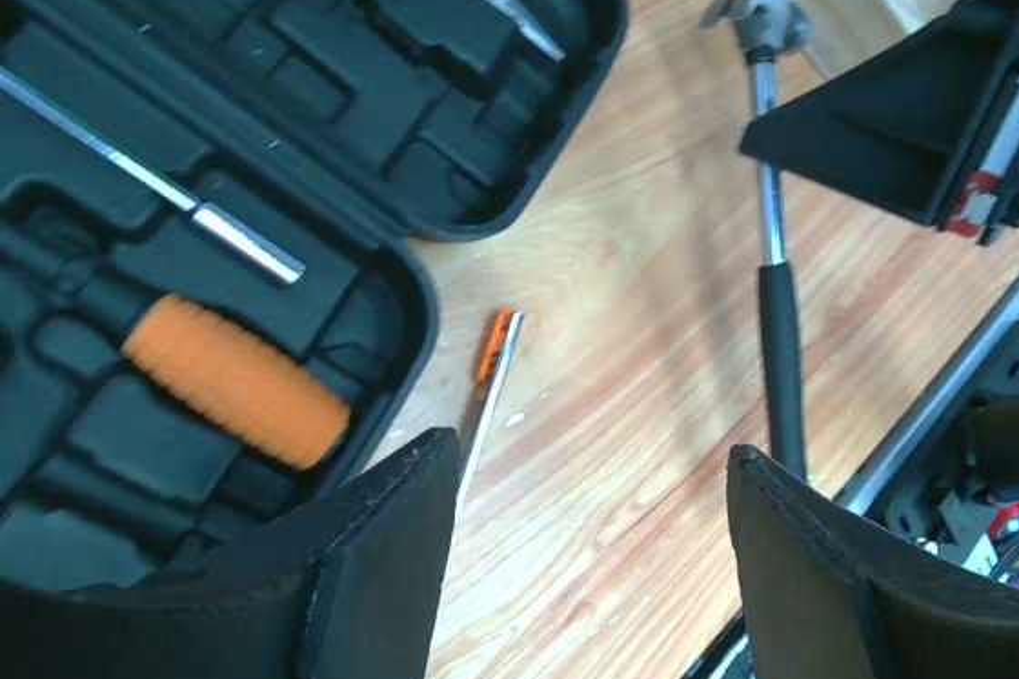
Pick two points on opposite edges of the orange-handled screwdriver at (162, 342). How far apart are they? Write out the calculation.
True size ≈ 2.3 cm
Edges: (144, 373), (189, 301)
Apparent size = √((189 - 144)² + (373 - 301)²) = 85 px
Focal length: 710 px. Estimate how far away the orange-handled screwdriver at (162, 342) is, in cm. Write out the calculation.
Depth = focal length × true size / apparent size = 710 × 2.3 / 85 = 19.2 cm
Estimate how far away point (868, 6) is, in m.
0.344
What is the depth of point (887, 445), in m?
0.394
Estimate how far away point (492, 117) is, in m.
0.277
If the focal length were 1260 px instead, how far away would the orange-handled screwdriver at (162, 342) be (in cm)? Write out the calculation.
Depth = focal length × true size / apparent size = 1260 × 2.3 / 85 = 34.1 cm
